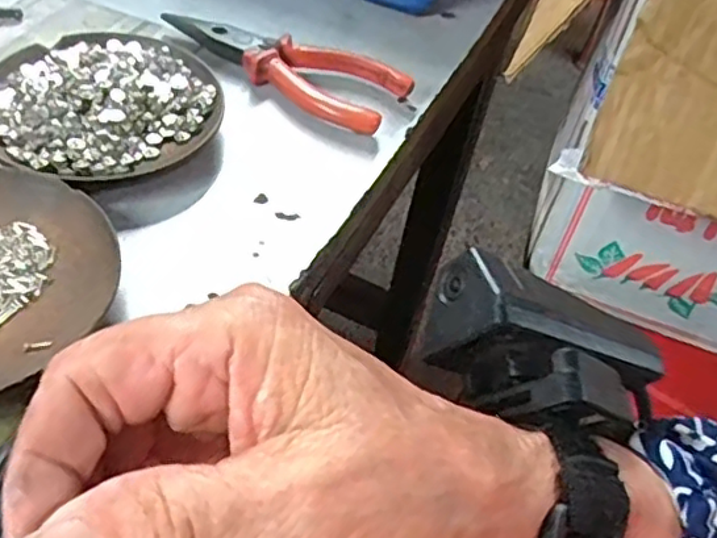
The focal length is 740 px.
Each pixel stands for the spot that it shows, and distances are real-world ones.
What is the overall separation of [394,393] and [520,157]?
1.411 metres

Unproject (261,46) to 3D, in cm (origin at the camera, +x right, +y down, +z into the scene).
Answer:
(-5.3, -12.2, 40.1)

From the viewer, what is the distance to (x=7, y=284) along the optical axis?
0.897 feet

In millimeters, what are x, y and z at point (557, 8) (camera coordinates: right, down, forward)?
(113, -149, 425)

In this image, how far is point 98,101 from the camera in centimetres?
33.7

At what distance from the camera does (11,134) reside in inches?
12.77

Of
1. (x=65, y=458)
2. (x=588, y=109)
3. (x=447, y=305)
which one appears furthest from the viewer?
(x=588, y=109)

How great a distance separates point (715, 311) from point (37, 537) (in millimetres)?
429

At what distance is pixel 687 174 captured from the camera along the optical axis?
0.351 metres

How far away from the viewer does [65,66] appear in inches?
14.08

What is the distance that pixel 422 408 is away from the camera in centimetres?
17.0

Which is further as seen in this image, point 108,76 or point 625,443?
point 108,76

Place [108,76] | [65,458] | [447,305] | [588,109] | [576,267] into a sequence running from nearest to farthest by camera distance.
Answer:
[65,458] → [447,305] → [108,76] → [588,109] → [576,267]

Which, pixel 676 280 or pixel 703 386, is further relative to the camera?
pixel 703 386

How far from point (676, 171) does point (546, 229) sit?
0.140 meters

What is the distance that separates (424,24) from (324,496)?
1.270ft

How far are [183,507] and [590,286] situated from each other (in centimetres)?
39.3

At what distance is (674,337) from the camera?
1.637 ft

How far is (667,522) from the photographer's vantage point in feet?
0.680

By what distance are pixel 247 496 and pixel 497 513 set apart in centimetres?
5.9

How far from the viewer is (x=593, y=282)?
19.03 inches

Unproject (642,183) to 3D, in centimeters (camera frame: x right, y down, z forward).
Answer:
(13.6, -4.1, 35.8)

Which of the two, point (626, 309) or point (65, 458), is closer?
point (65, 458)
